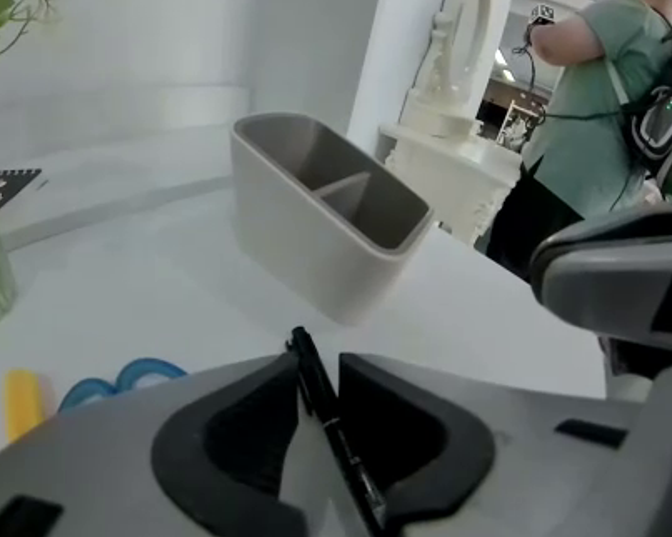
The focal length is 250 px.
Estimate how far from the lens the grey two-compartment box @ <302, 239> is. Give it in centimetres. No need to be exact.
13 centimeters.
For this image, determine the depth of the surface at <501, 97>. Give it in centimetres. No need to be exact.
413 centimeters.
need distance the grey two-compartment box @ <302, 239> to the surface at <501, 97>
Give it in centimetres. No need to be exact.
644 centimeters.
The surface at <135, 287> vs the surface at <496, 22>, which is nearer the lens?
The surface at <135, 287>.
